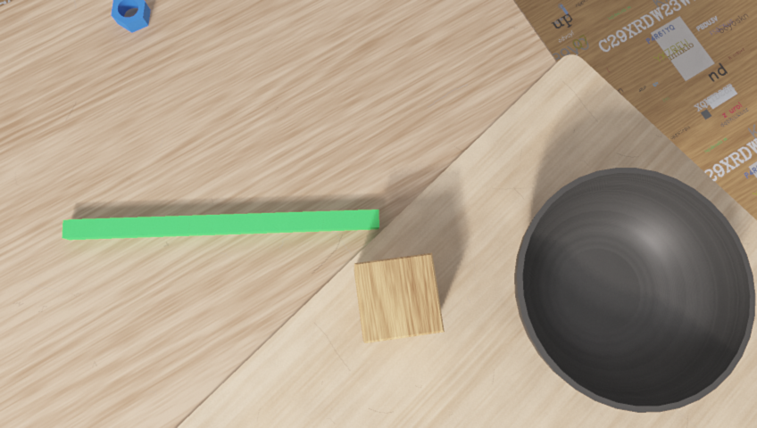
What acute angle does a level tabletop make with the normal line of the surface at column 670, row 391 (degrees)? 16
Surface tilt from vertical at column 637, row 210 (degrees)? 39
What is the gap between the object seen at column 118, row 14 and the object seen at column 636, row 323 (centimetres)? 26
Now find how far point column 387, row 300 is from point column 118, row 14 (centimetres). 24
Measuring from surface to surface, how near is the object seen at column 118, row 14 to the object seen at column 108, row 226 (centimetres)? 12
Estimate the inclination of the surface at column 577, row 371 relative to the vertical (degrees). 32
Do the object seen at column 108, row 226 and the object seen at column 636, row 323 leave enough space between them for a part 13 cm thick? No.
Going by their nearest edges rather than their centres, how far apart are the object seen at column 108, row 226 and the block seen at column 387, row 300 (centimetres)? 2
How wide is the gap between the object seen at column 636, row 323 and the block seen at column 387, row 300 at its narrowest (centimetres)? 4
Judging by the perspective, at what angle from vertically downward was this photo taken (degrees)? 11
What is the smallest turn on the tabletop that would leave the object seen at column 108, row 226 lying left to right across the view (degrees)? 2
